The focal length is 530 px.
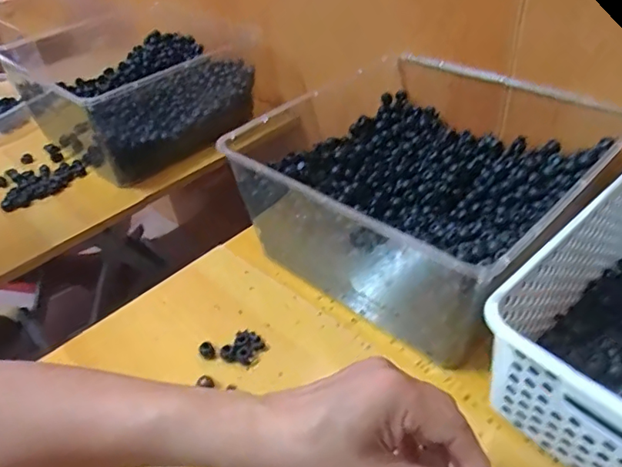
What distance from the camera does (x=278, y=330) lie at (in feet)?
1.69

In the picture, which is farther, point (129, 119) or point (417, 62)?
point (129, 119)

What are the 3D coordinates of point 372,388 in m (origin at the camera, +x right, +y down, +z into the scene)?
(0.034, 0.085, 0.291)

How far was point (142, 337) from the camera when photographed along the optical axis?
53.3cm

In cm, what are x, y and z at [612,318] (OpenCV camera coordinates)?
(26.4, 7.5, 47.4)

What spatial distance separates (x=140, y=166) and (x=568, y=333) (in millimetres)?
611

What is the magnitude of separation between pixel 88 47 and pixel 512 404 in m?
1.10

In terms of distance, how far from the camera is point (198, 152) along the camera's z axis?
2.666 ft

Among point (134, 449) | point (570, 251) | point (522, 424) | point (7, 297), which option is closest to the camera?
point (134, 449)

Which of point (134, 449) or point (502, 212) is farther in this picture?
point (502, 212)

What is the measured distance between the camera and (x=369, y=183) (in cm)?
61.7

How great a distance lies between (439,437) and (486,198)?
34.4cm

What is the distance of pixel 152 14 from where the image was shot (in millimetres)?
1121

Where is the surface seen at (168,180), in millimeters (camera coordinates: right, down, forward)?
(-201, -75, 740)

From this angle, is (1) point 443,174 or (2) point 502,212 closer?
(2) point 502,212

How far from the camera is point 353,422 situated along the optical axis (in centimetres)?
28.3

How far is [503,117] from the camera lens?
24.29 inches

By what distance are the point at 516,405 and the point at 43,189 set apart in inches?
26.08

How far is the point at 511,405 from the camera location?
40.2 cm

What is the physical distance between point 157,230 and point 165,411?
3.986 feet

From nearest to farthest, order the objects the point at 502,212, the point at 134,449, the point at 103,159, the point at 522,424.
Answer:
the point at 134,449
the point at 522,424
the point at 502,212
the point at 103,159

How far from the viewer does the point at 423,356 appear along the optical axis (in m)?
0.48

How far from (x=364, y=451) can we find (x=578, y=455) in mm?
181
